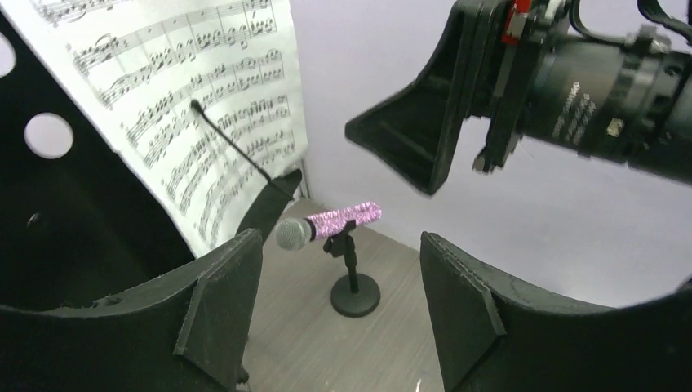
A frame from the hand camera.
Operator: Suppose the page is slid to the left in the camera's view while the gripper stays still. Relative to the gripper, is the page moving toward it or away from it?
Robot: Away from it.
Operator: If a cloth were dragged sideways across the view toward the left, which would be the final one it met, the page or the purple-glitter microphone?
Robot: The page.
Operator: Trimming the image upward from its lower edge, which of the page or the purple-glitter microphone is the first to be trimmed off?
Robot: The purple-glitter microphone.
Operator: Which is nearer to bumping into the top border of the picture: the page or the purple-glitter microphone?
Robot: The page.
